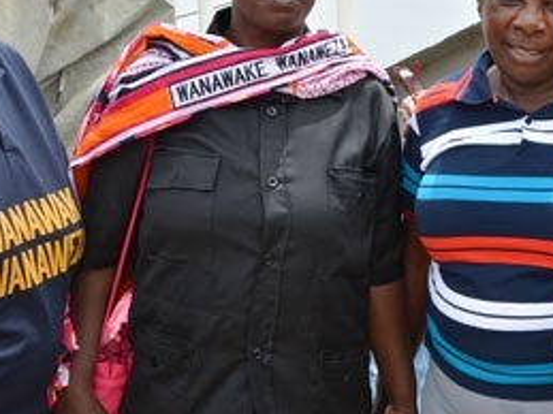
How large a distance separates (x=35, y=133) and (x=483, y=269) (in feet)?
2.95

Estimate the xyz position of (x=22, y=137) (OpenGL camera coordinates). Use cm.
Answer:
(-47, 13, -214)

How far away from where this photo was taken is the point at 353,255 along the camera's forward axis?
2.11m

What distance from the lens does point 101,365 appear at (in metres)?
2.30

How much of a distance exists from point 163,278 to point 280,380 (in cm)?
30

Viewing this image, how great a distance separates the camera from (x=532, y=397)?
197 centimetres

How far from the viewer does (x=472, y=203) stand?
6.40 feet

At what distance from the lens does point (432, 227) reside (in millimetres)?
2008

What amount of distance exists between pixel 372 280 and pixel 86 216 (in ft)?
1.89

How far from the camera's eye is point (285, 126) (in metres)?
2.13

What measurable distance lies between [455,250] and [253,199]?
0.39 m

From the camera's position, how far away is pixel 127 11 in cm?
589

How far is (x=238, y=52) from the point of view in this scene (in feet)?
7.04

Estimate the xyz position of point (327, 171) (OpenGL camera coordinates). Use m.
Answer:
(0.10, 0.07, -2.10)

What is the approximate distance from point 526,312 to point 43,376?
0.92 meters

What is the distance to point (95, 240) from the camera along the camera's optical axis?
87.6 inches

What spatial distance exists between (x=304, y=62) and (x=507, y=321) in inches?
25.2

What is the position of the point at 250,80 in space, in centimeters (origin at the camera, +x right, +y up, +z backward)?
(-5, 25, -212)

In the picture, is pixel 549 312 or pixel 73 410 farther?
pixel 73 410
